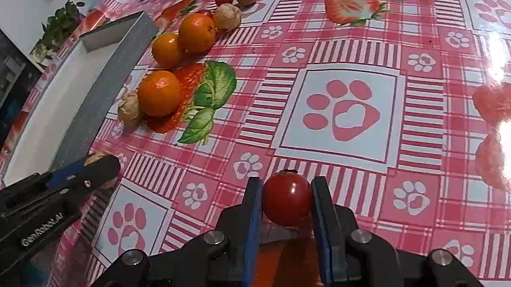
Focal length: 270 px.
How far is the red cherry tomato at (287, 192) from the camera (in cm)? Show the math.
True span ~ 2.6 cm
Edges: (287, 169), (287, 228)
Span in pixels = 228 - 169 = 59 px
Depth = focal length * true span / span in pixels = 270 * 2.6 / 59 = 11.9 cm
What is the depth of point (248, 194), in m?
0.105
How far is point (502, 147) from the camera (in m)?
0.117
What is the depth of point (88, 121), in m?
0.227
